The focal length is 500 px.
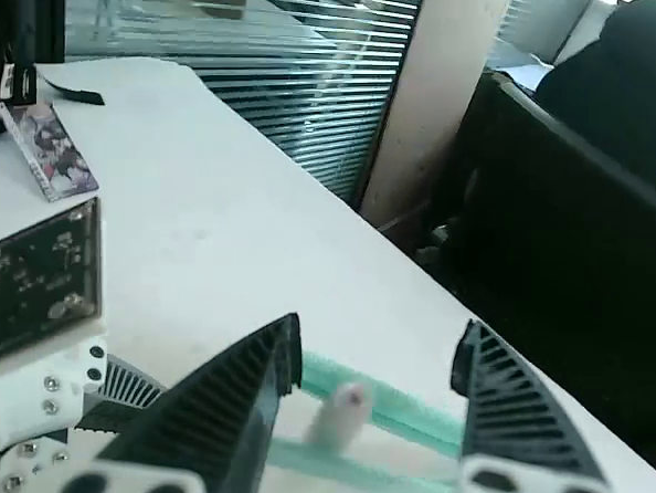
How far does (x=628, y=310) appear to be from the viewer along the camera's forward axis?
1.941 ft

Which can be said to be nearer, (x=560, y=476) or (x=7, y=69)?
(x=560, y=476)

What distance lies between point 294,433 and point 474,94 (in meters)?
1.470

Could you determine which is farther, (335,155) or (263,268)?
(335,155)

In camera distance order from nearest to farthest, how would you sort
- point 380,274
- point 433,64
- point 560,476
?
point 560,476 < point 380,274 < point 433,64

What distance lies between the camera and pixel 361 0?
1.085 m

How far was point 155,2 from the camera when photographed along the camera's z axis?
77.8 cm

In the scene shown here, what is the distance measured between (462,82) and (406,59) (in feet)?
1.008

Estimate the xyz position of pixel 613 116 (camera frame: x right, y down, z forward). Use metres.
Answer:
(0.378, -0.172, 0.660)

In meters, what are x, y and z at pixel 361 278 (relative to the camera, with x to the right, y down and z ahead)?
(0.034, 0.032, 0.497)

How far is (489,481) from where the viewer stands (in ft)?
0.248

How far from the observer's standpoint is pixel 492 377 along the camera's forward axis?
0.104 meters

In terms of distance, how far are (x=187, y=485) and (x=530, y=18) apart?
1918mm

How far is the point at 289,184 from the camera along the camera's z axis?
1.998 ft

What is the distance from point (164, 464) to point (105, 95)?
2.132 ft

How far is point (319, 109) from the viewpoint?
117.7cm

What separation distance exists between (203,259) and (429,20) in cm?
96.1

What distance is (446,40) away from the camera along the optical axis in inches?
49.69

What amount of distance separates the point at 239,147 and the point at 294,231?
17.3 centimetres

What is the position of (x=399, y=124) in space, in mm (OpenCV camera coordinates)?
(190, -325, 1325)

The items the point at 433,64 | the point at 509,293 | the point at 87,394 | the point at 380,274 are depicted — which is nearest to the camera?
the point at 87,394

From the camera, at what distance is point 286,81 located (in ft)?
3.496

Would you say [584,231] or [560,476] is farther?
[584,231]
